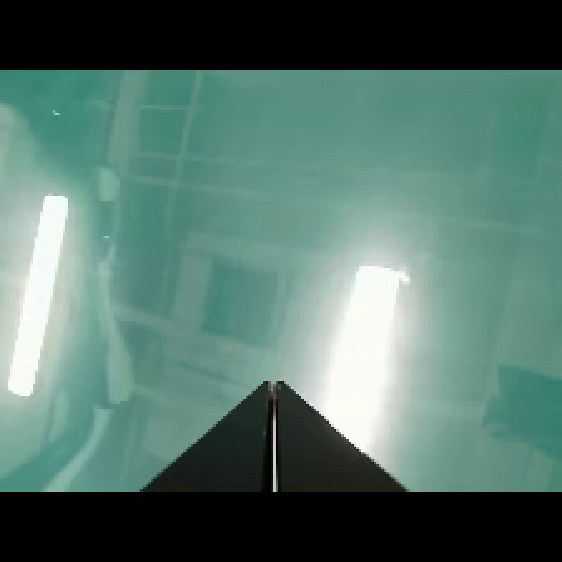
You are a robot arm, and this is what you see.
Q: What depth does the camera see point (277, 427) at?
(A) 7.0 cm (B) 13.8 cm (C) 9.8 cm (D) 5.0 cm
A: (B)
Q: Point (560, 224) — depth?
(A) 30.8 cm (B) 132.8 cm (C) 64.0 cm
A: (A)
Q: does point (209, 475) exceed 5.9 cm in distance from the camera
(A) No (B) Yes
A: (B)
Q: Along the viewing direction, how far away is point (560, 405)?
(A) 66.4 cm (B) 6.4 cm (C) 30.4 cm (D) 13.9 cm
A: (C)
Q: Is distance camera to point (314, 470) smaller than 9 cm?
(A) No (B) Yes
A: (A)
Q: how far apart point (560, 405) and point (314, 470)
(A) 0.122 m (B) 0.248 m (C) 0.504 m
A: (B)
